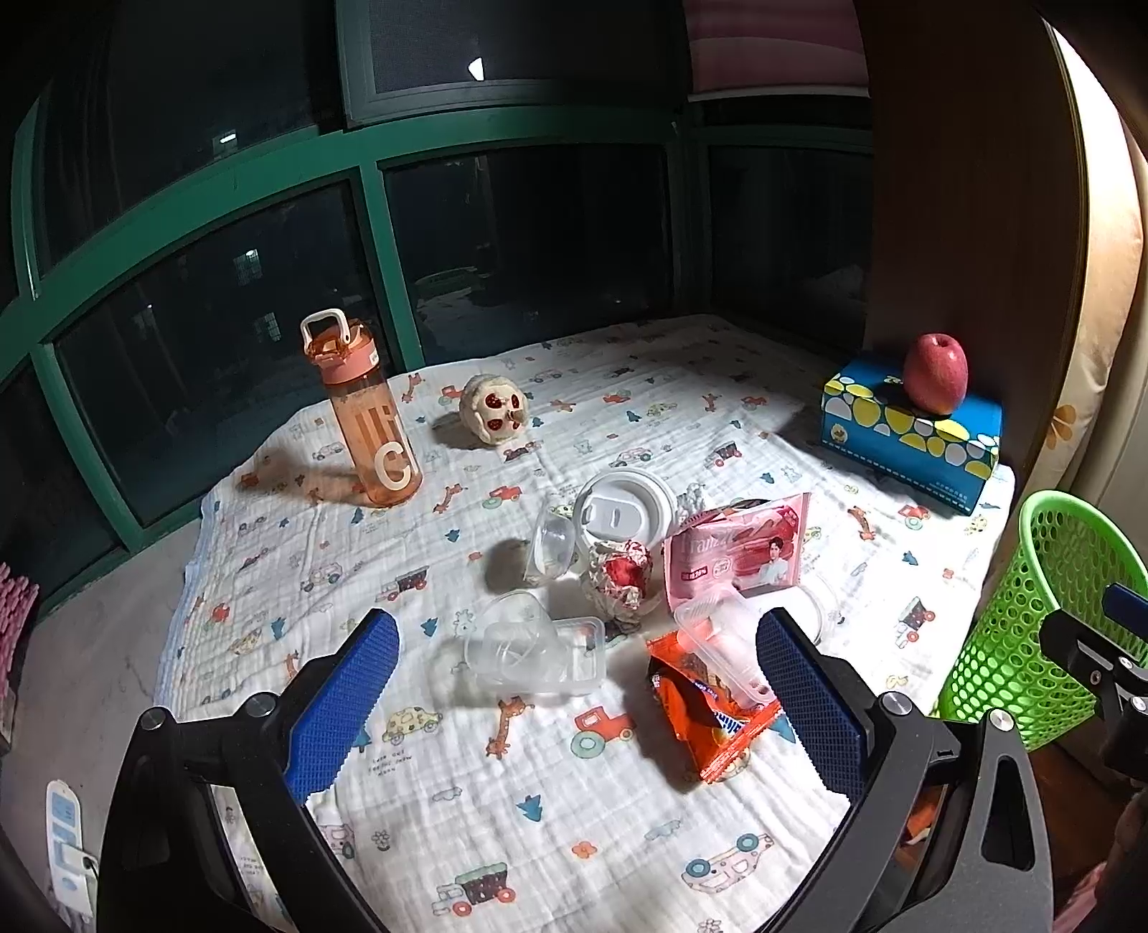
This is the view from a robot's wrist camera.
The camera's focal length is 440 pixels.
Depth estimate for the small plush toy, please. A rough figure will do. About 53 cm.
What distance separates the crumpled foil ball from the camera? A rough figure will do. About 31 cm.
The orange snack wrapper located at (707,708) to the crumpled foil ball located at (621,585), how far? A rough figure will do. About 11 cm.
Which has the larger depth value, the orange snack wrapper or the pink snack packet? The pink snack packet.
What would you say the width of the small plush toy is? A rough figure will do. About 9 cm.
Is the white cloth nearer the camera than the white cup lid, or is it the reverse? The white cloth.
